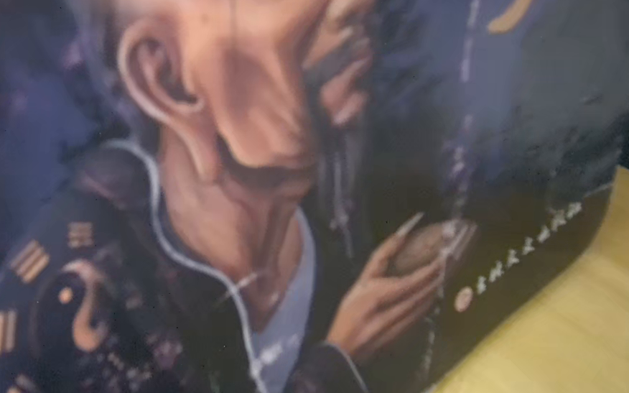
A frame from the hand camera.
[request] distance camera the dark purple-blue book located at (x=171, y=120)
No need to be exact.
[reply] 57 mm
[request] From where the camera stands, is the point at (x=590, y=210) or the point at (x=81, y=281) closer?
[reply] The point at (x=81, y=281)
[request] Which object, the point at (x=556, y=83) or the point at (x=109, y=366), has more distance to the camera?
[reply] The point at (x=556, y=83)
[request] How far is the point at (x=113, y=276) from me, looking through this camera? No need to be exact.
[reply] 56 mm
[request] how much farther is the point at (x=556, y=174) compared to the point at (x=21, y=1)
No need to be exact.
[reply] 82 mm
